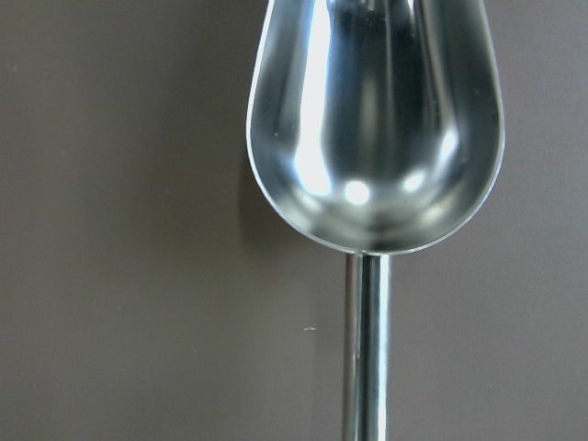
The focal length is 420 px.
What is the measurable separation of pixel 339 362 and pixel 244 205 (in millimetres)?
93

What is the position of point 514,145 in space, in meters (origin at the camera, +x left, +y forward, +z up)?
(-0.104, 0.201, 0.035)

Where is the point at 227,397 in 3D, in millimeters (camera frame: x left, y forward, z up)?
(35, 220, -92)

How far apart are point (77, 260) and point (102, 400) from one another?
0.07 m

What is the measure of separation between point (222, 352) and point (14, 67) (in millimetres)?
170

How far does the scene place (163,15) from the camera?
0.20 meters

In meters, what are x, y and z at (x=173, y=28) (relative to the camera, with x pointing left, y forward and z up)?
(0.056, 0.197, 0.089)

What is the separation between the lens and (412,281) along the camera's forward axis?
210mm

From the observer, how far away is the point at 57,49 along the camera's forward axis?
19.8cm

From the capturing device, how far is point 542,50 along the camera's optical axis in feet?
0.64

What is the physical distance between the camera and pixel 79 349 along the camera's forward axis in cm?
21.8

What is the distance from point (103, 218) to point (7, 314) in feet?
0.24

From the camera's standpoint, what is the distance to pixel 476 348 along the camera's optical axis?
8.44 inches

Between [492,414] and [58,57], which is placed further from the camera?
[492,414]

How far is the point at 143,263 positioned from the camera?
21.1cm

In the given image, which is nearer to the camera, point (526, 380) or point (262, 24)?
point (262, 24)

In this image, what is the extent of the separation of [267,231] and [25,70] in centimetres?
13.8

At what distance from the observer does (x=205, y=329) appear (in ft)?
0.71

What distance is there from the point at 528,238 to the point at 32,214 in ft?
0.80

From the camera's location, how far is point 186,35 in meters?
0.20
